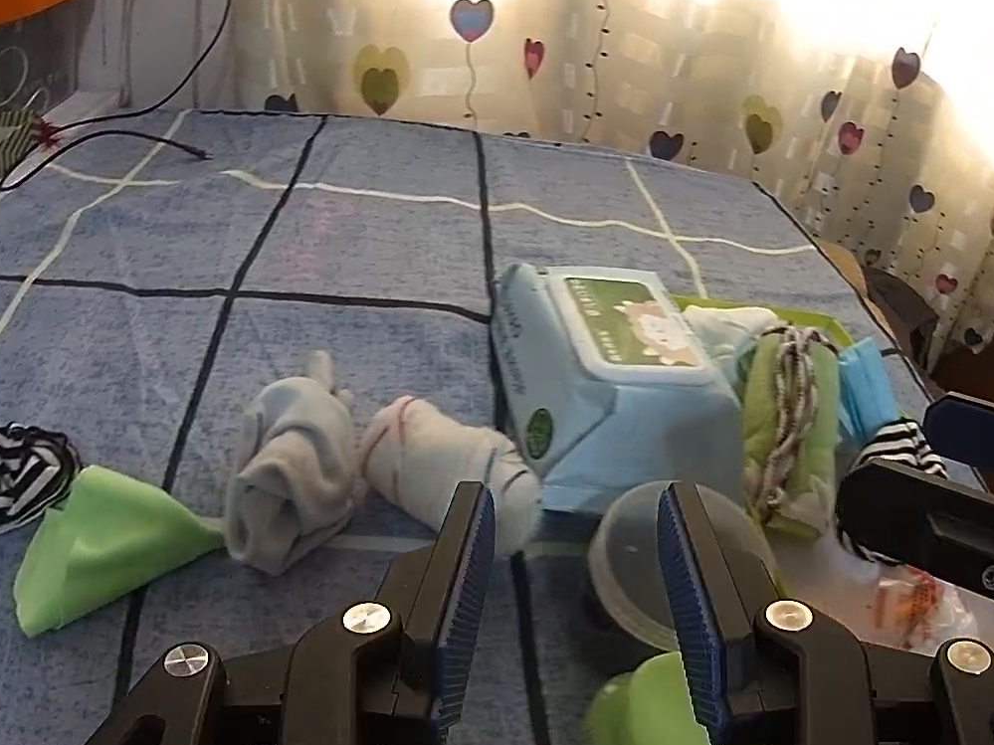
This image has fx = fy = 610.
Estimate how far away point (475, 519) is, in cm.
10.6
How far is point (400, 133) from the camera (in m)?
0.56
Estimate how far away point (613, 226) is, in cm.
51.7
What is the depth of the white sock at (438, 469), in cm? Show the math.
Actual size ≈ 7.9 cm
Edges: (362, 437), (538, 511)
Size in the image = √((538 - 362)² + (511 - 437)²) = 191 px
Depth = focal length · actual size / size in the image = 610 · 7.9 / 191 = 25.2 cm
